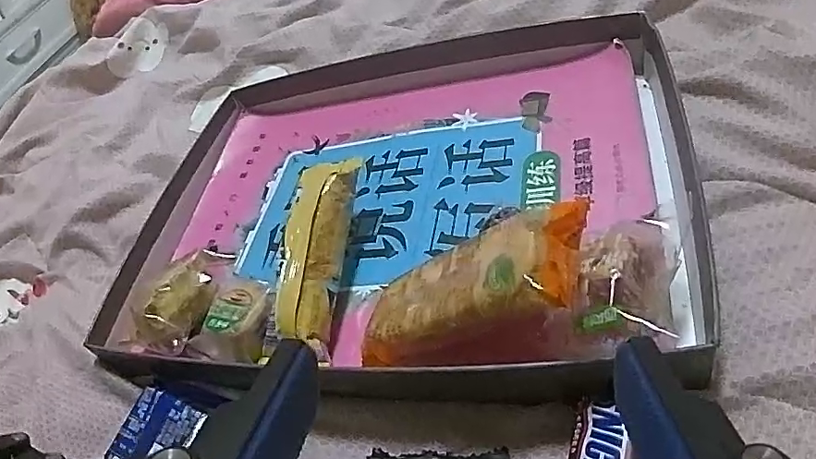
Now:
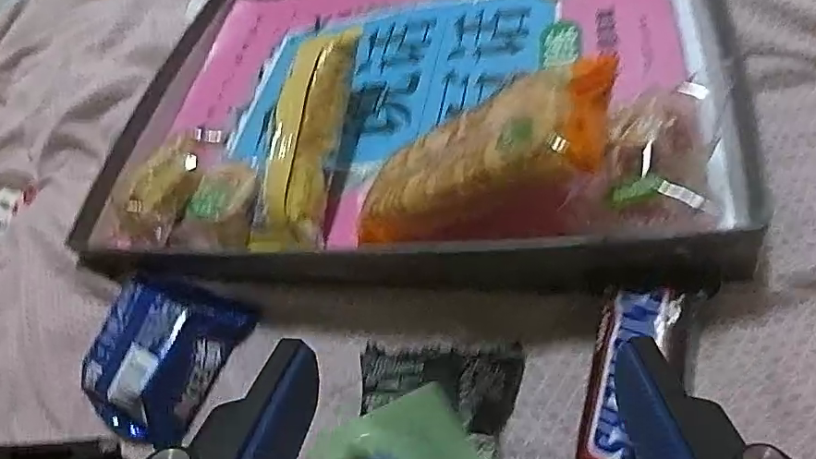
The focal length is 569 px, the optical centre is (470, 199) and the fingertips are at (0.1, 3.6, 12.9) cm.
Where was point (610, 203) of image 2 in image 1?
[581, 330]
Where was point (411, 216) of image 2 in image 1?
[409, 341]
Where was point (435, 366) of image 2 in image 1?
out of view
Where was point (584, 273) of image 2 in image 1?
[560, 389]
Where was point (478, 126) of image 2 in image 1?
[467, 261]
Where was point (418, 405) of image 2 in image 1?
out of view
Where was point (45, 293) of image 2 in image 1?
[62, 387]
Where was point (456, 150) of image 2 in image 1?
[448, 283]
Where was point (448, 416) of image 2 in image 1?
out of view
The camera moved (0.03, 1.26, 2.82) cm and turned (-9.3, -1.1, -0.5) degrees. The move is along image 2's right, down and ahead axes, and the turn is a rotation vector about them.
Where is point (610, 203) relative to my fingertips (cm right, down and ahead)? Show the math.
In image 1: (581, 330)
Lens distortion: too large to triangulate
Estimated depth ≈ 16.2 cm
Right of the camera = (x - centre x) · depth / focal length = (610 - 470) · 16.2 / 569 = 4.0 cm
Down from the camera = (y - centre y) · depth / focal length = (203 - 199) · 16.2 / 569 = 0.1 cm
From the fingertips = (right, down, depth) - fingertips = (4.0, 0.1, 16.2) - (0.1, 3.6, 12.9) = (3.9, -3.5, 3.3) cm
Would the fingertips close on that exact spot? no
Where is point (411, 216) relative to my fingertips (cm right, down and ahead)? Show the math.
In image 1: (409, 341)
Lens distortion: too large to triangulate
Estimated depth ≈ 17.9 cm
Right of the camera = (x - centre x) · depth / focal length = (411 - 470) · 17.9 / 569 = -1.9 cm
Down from the camera = (y - centre y) · depth / focal length = (216 - 199) · 17.9 / 569 = 0.5 cm
From the fingertips = (right, down, depth) - fingertips = (-1.9, 0.5, 17.9) - (0.1, 3.6, 12.9) = (-2.0, -3.1, 5.0) cm
Would the fingertips close on that exact spot? no
